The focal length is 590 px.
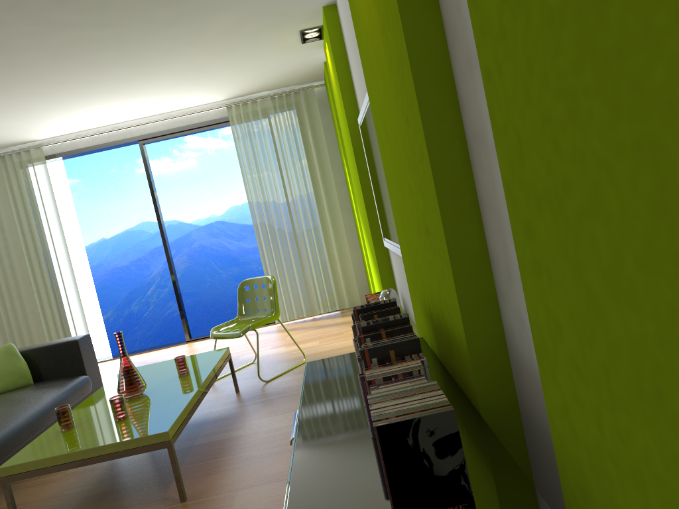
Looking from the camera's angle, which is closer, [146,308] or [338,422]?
[338,422]

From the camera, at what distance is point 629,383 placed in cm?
63

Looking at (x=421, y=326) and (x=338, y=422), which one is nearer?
(x=338, y=422)

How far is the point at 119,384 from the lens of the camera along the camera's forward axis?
346 cm

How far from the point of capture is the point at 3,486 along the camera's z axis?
8.93 ft

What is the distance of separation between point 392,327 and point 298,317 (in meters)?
5.06

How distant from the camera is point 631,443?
660 millimetres

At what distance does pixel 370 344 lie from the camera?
1714 millimetres

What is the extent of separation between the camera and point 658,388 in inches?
22.5

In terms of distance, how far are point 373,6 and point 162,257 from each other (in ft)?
38.4

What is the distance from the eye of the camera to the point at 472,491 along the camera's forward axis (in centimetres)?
109

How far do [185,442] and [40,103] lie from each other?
11.2 feet

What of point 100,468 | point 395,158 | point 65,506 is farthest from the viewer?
point 100,468

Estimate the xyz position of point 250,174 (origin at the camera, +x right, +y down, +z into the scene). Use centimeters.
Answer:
(-101, -91, 668)

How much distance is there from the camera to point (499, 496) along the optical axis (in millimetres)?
1130

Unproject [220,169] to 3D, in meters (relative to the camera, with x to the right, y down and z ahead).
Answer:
(-2.62, -1.86, 12.93)

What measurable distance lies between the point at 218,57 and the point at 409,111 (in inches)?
148

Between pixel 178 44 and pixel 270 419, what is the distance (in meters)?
2.82

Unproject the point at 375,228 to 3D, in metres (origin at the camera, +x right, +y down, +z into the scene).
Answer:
(0.27, -0.20, 4.40)

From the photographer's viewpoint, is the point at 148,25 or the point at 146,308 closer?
the point at 148,25

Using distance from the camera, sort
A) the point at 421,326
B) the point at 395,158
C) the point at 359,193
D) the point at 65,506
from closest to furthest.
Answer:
1. the point at 395,158
2. the point at 421,326
3. the point at 65,506
4. the point at 359,193

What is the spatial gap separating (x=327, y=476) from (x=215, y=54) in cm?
421

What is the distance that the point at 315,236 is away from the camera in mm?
6741
